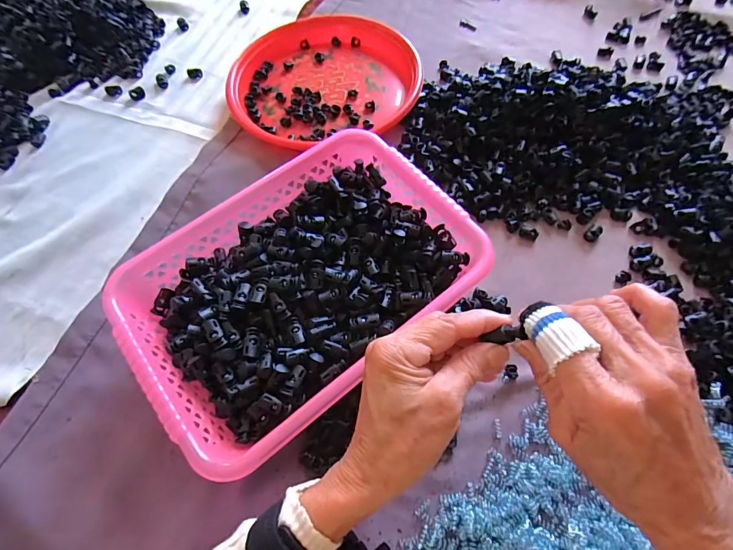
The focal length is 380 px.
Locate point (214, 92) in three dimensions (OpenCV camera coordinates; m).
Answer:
(-0.220, -0.264, 0.565)

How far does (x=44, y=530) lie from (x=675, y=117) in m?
0.793

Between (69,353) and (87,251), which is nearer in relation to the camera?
(69,353)

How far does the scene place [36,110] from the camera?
1.793ft

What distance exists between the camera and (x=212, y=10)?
0.637m

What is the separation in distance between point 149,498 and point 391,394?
0.275 metres

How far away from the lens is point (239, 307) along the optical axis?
0.348 meters

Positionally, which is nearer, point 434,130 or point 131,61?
point 434,130

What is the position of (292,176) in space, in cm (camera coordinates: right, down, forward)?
(-7.7, -10.3, 40.4)

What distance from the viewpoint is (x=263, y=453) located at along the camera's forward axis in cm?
28.6

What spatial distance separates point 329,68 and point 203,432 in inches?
19.70

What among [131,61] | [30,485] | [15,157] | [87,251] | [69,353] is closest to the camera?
[30,485]

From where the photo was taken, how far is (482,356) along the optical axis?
0.744 ft

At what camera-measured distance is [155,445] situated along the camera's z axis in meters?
0.353

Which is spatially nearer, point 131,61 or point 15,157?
point 15,157

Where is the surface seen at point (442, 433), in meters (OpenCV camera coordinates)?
(0.041, 0.084, 0.202)

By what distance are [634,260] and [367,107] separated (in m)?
0.372

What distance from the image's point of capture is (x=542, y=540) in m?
0.307

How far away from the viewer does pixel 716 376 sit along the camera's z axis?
0.354m

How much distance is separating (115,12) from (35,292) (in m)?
0.456

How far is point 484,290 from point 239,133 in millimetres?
369

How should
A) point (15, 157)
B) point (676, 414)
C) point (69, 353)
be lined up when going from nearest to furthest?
point (676, 414) → point (69, 353) → point (15, 157)

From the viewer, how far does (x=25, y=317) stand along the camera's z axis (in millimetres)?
420
